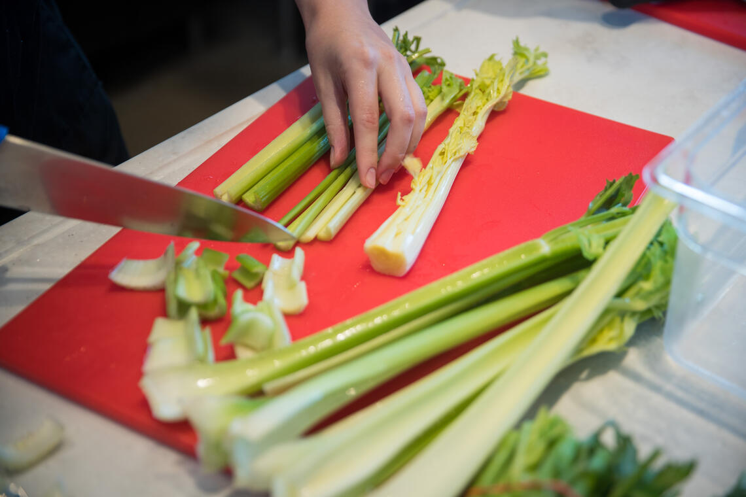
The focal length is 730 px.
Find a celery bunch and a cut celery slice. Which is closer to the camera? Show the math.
Celery bunch: at (449, 161), depth ≈ 51.6 cm
Cut celery slice: at (144, 271), depth ≈ 44.4 cm
Compare the depths: 44.4 < 51.6
Answer: cut celery slice
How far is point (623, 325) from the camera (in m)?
0.393
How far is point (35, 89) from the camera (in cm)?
55.4
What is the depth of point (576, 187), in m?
0.521
